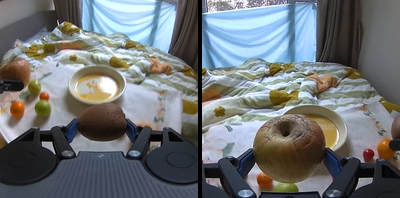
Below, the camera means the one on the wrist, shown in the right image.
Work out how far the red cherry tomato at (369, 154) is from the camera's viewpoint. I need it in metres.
approx. 0.334 m

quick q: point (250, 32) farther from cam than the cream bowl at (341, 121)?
yes

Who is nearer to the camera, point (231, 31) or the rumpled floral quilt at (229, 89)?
the rumpled floral quilt at (229, 89)

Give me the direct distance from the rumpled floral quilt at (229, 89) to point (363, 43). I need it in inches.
approx. 48.9 in

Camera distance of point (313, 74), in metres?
approx. 1.095 m

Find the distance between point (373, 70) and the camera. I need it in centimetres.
approx. 121.7 cm

